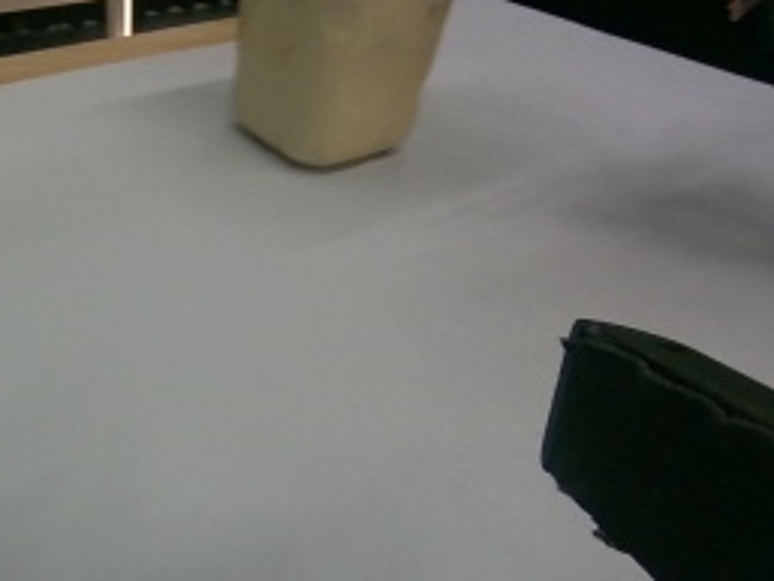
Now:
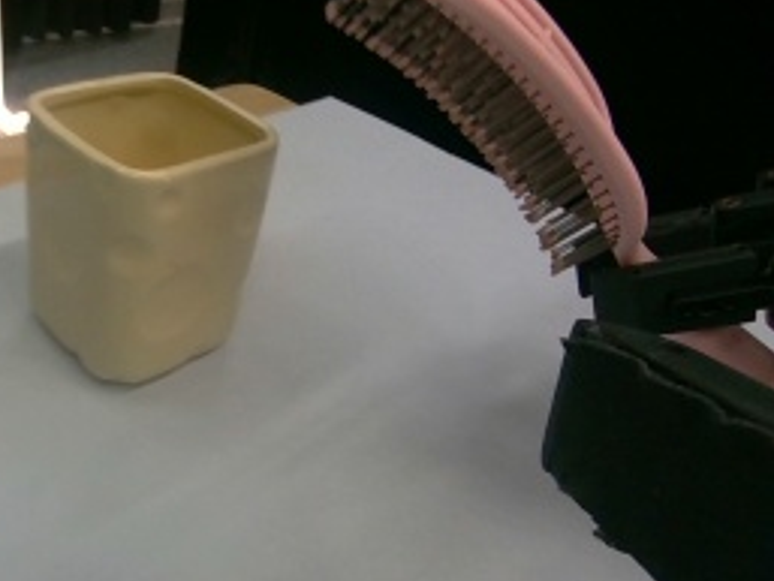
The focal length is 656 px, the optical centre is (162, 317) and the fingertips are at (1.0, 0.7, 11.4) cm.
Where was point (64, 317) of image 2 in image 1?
[270, 108]
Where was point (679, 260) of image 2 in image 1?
out of view
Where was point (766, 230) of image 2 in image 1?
out of view
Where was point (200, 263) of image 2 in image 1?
[398, 40]
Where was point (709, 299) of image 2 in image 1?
out of view
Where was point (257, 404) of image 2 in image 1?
[435, 189]
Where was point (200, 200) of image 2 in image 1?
out of view
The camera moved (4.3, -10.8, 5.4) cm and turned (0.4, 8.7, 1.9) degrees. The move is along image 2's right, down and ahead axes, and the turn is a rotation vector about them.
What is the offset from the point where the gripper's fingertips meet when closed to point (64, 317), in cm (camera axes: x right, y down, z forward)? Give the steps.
Match in image 1: (270, 108)
Lens distortion: small
Corrected for the turn = (270, 108) rotated by (-0.4, -8.7, -1.9) degrees = (163, 114)
Disparity in y = 114 − 317 = -203 px
Pixels from centre = 114 − 317 = -203 px
Depth = (focal length × move down − pixels from centre × move ahead) ÷ disparity = (656 × (-10.8) − (-203) × 5.4) ÷ (-203) = (-7084.8 − (-1096.2)) ÷ (-203) = -5988.6 ÷ (-203) = 29.5 cm
Right of the camera = (x − centre x) × depth ÷ focal length = (64 − 162) × 29.5 ÷ 656 = -4.4 cm
Down from the camera = (y − centre y) × depth ÷ focal length = (317 − 317) × 29.5 ÷ 656 = 0.0 cm
From the fingertips = (right, down, depth) − fingertips = (-4.4, 0.0, 29.5) − (1.0, 0.7, 11.4) = (-5.4, -0.7, 18.1) cm
Is that point where the fingertips would close? no
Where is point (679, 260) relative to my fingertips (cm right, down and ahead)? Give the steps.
Match in image 1: out of view, so can't triangulate
Estimated depth ≈ 19.7 cm
Right of the camera ≈ 15.7 cm
Down from the camera ≈ -1.7 cm
From the fingertips = (right, down, depth) − fingertips = (15.7, -1.7, 19.7) − (1.0, 0.7, 11.4) = (14.7, -2.4, 8.3) cm
Is that point where the fingertips would close? no
